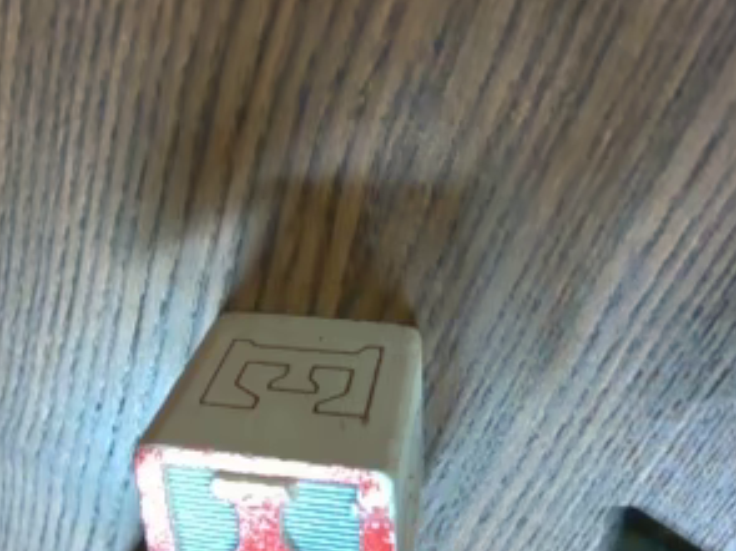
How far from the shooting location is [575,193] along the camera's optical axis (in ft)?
0.328

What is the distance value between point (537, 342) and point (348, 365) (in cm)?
2.6

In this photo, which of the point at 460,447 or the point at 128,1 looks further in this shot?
the point at 460,447

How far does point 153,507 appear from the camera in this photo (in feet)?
0.306

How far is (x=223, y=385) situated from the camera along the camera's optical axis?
3.88 inches

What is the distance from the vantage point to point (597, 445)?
11.6cm

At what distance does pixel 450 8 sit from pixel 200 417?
0.055 m

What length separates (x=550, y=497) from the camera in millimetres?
122

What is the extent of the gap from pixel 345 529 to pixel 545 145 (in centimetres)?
5.0

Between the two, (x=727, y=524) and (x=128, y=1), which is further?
(x=727, y=524)

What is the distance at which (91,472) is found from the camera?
136mm

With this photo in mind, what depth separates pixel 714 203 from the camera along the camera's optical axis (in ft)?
0.322

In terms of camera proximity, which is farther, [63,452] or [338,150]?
[63,452]

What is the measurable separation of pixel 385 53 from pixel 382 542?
56 millimetres

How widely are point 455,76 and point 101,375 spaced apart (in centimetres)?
7.2

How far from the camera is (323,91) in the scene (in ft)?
0.324

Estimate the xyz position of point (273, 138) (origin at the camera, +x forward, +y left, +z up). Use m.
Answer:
(0.102, 0.012, 0.018)

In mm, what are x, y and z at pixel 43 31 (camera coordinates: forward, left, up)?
(100, 42, 32)

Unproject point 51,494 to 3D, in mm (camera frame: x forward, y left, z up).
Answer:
(140, 56, -39)

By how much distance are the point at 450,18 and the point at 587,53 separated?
0.052 ft

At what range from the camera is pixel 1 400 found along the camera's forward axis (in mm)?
131
